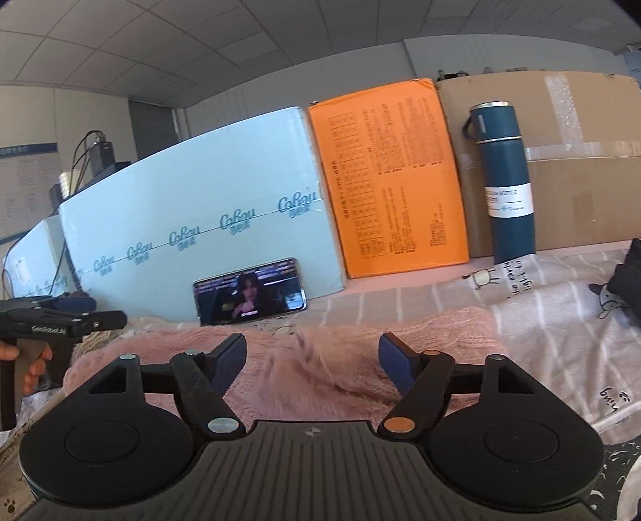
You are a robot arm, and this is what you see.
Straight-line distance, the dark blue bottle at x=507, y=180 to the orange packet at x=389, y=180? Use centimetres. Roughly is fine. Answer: ~18 centimetres
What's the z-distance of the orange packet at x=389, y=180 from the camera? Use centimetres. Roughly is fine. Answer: About 42 centimetres from the camera.
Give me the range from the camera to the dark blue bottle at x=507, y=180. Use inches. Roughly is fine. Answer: Around 12 inches.
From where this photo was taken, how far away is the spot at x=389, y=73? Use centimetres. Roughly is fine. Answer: Around 331 centimetres.
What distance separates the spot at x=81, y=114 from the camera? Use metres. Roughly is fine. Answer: 2.10 metres from the camera.
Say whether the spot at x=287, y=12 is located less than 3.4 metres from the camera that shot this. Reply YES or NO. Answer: YES
